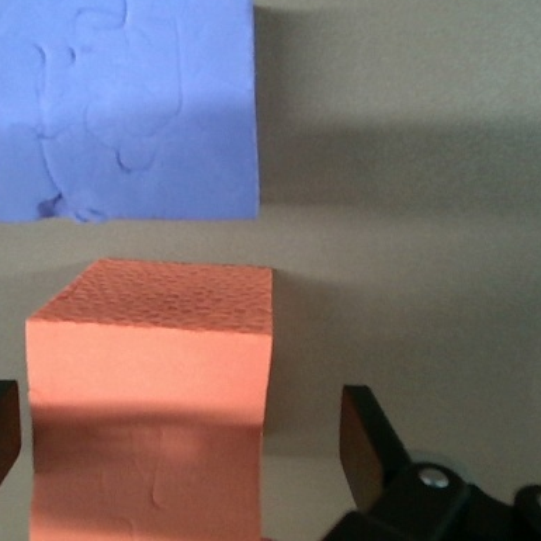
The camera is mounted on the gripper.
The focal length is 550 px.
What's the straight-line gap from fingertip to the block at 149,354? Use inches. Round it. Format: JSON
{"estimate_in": 2}
